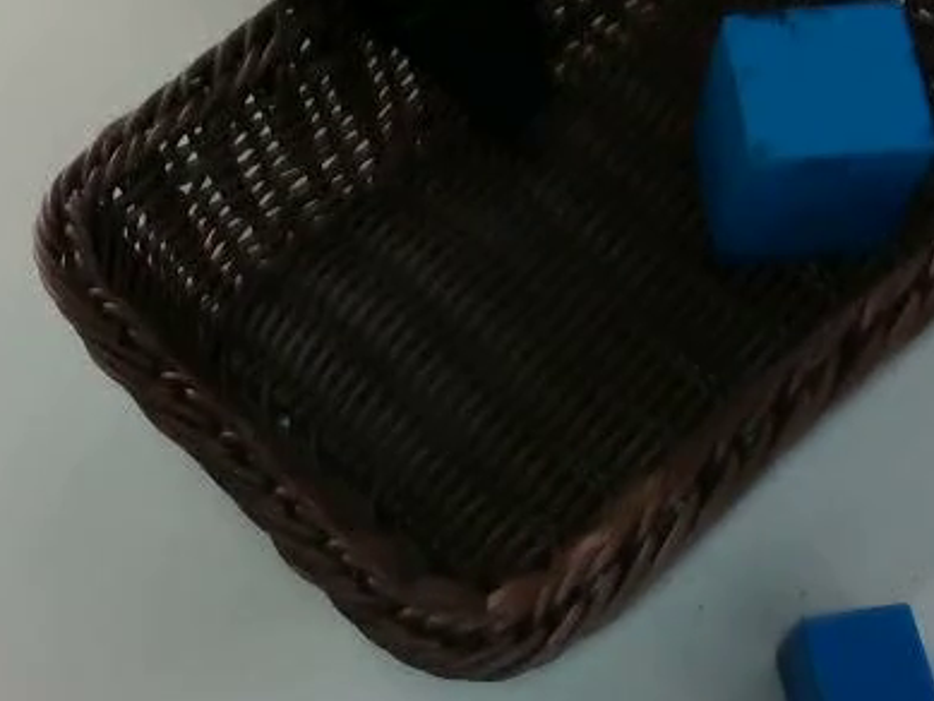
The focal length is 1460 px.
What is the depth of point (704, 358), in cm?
41.7
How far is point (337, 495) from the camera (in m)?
0.407
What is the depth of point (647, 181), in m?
0.444
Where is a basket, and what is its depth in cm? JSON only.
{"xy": [467, 363], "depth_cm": 42.5}
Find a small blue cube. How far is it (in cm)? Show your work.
Location: (858, 675)
Edges: (785, 692), (930, 668)
Apparent span = sqrt((930 - 785)**2 + (692 - 668)**2) = 147 px
Physical span ~ 3.6 cm
Depth = focal length * physical span / apparent span = 1460 * 3.6 / 147 = 35.8 cm
